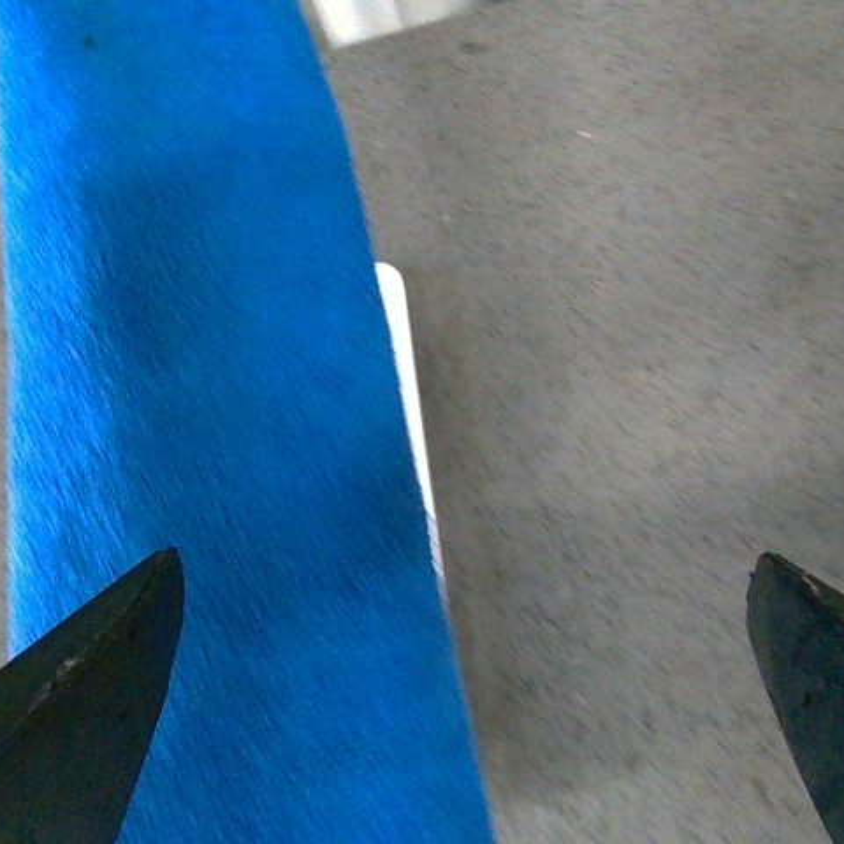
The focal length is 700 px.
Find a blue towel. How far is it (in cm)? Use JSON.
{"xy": [208, 405], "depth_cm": 16.7}
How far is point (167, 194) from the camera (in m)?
0.189
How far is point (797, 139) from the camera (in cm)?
34.3
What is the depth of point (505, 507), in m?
0.312
